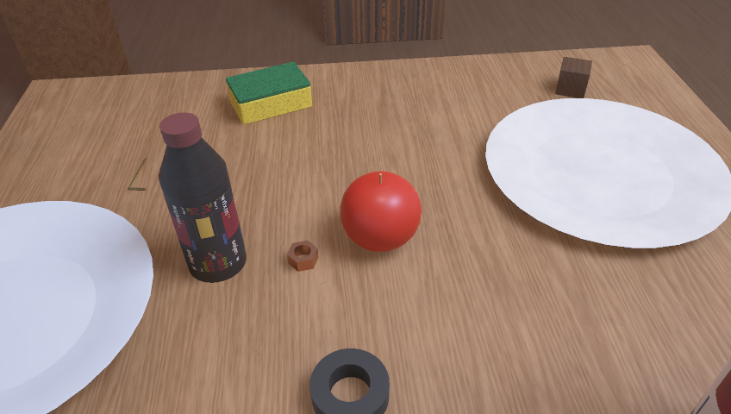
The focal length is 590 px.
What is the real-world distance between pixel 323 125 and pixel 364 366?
360 mm

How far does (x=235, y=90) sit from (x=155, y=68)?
2095 mm

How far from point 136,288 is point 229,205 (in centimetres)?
11.3

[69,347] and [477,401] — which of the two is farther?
[69,347]

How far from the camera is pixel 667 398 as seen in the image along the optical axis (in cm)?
45.4

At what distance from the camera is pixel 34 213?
59.1 cm

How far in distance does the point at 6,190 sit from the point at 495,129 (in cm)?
55.8

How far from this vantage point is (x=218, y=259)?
20.82 inches

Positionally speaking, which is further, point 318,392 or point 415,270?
point 415,270

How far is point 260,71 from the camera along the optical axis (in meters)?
0.76

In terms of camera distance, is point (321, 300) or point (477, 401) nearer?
point (477, 401)

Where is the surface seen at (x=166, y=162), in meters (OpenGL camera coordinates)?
(-0.159, 0.036, -0.470)

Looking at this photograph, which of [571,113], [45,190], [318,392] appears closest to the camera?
[318,392]

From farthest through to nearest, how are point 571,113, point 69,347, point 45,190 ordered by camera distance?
point 571,113, point 45,190, point 69,347

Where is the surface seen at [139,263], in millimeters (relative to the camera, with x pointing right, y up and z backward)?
(-208, -52, -539)

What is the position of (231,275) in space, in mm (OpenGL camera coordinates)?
(-126, -64, -550)

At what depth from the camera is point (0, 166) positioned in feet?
2.23

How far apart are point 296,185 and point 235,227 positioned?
0.13 meters

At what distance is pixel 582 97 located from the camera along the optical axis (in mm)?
765

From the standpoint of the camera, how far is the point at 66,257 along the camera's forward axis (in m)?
0.57

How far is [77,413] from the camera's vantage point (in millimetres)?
453

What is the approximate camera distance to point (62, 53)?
217.1 cm

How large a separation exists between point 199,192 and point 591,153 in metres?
0.45
